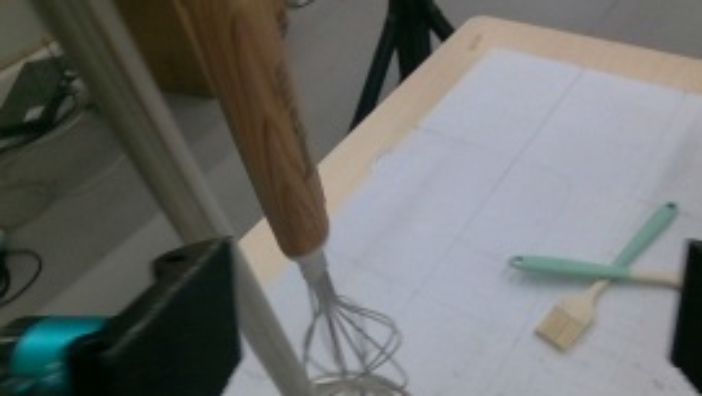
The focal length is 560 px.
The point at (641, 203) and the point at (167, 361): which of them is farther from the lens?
point at (641, 203)

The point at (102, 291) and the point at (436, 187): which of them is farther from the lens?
point at (102, 291)

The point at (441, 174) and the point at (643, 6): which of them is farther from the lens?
point at (643, 6)

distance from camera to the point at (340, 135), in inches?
67.2

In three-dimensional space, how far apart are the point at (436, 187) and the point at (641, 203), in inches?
8.1

